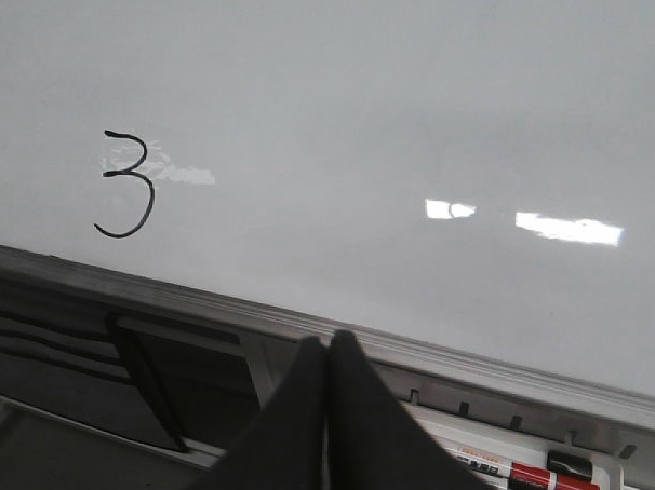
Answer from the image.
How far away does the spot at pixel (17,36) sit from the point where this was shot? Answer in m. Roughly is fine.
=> 0.39 m
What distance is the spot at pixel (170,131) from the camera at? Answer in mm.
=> 360 mm
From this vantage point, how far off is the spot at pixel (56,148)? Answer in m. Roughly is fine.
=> 0.39 m
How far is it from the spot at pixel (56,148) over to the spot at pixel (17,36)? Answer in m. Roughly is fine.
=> 0.09 m
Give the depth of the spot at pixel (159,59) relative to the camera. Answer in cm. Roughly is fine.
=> 35 cm
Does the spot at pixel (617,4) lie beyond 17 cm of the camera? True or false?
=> true
